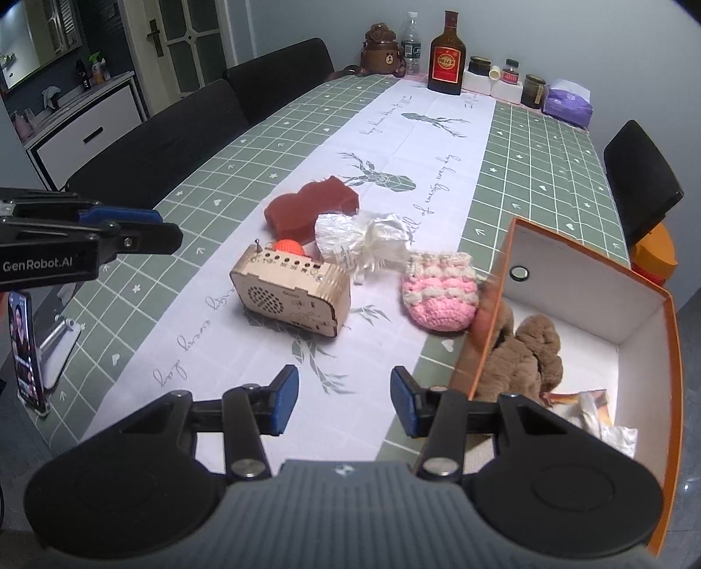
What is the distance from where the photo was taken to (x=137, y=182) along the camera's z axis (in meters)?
0.48

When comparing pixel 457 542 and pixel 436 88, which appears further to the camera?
pixel 436 88

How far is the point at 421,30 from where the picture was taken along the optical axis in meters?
0.76

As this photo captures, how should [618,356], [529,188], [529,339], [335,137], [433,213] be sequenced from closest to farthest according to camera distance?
[529,339]
[618,356]
[433,213]
[529,188]
[335,137]

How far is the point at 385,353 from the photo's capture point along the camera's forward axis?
0.33 metres

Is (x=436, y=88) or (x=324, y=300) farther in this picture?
(x=436, y=88)

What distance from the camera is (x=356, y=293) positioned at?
1.238 feet

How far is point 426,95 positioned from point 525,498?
930 mm

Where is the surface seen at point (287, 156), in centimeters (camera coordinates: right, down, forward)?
(-10.9, -25.5, 56.2)

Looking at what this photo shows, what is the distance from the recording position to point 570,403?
25.3cm

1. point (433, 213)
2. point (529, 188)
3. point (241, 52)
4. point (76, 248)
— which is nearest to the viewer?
point (76, 248)

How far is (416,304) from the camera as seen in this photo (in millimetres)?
342

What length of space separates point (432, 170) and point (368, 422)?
428 millimetres

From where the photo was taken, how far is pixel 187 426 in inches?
2.86

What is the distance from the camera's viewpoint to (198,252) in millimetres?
427

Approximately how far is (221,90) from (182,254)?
41.8 centimetres

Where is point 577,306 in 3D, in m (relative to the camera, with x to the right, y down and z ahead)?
(0.269, 0.014, 0.312)

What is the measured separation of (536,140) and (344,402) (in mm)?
721

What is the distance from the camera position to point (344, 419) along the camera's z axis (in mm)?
293

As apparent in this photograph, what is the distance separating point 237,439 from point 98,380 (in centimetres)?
38.3

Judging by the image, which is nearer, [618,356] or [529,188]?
[618,356]

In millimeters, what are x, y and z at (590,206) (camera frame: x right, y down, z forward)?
(458, -165, 472)

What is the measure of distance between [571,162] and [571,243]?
484 mm
